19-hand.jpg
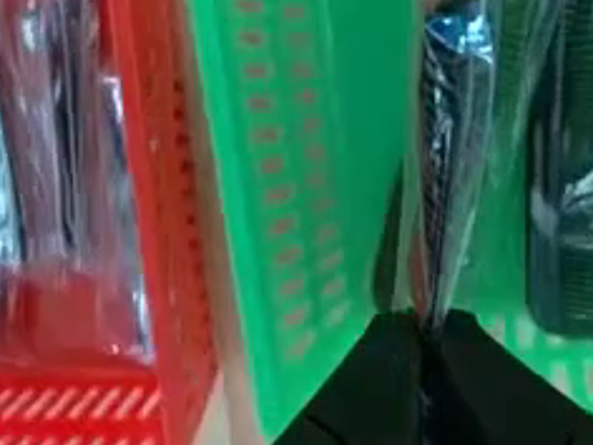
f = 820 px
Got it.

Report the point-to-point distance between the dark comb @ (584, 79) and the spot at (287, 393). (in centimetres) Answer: 9.6
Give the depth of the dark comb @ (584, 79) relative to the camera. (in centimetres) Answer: 17.9
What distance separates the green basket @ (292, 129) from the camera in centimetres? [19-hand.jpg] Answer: 19.4
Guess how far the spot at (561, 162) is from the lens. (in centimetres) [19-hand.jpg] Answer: 18.3
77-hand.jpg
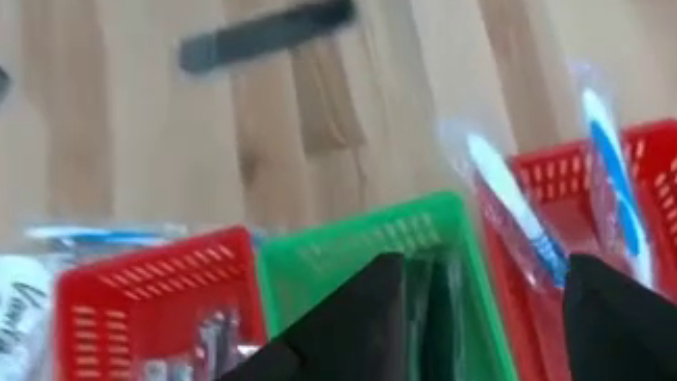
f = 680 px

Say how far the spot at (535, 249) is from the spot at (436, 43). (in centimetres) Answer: 16.5
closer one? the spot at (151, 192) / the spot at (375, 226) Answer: spot at (375, 226)
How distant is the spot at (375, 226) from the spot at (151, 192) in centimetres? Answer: 17.1
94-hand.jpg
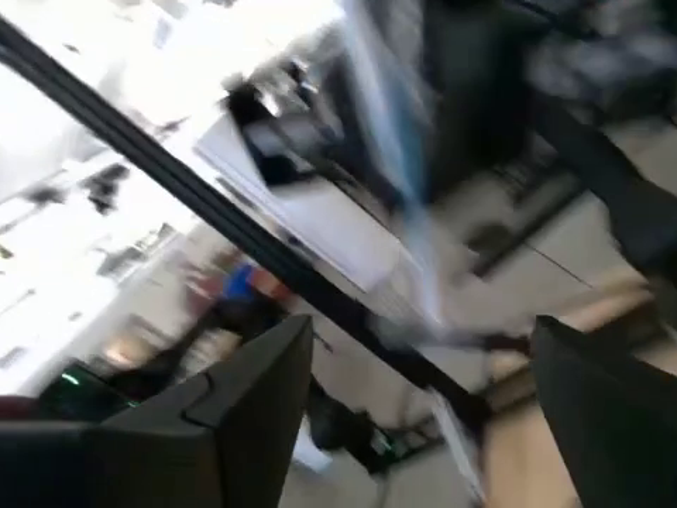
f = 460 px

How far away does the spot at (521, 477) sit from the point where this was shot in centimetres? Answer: 56.9
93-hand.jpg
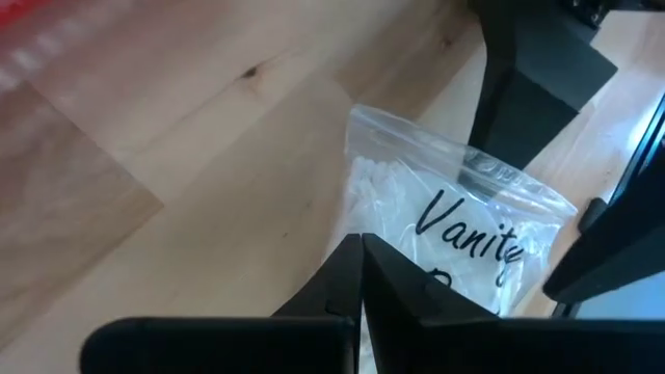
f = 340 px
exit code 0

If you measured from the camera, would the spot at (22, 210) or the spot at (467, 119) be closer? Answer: spot at (22, 210)
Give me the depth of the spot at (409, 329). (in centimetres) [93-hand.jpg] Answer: 6.0
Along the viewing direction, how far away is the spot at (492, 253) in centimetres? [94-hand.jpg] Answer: 93.1
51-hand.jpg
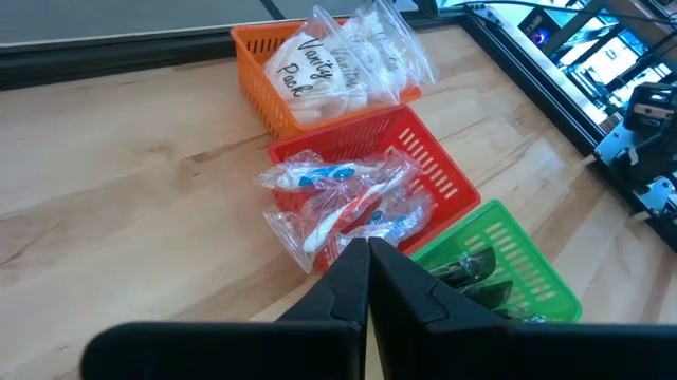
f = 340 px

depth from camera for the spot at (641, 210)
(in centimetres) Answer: 50.5
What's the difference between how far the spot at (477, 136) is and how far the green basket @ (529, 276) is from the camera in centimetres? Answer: 15.0
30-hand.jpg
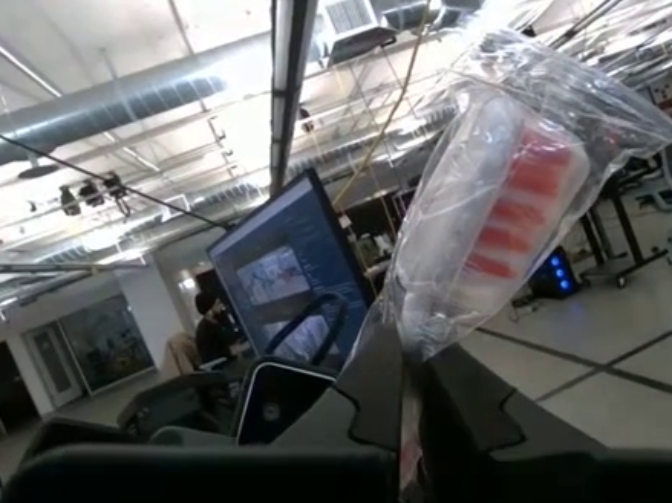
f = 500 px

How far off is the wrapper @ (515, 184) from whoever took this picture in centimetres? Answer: 8.3
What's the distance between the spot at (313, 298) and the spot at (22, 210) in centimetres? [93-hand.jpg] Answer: 8.3
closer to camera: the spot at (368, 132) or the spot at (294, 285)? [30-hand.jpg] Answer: spot at (294, 285)
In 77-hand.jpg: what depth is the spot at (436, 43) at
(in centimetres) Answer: 43.6
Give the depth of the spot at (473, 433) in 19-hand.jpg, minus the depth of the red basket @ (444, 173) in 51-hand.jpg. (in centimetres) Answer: -23.6
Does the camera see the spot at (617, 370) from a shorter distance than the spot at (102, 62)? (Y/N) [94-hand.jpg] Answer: Y
